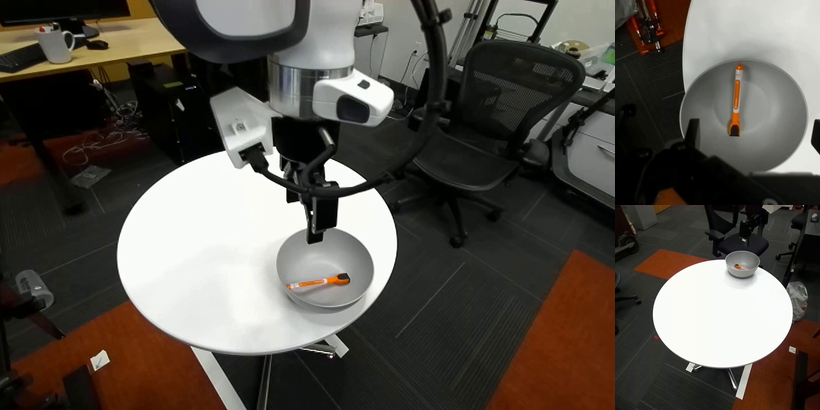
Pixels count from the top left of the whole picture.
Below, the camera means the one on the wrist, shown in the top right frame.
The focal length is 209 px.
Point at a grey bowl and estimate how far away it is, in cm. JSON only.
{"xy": [774, 108], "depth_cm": 33.6}
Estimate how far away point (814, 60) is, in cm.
31.2
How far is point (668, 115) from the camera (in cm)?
115.3
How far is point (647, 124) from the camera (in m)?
1.177
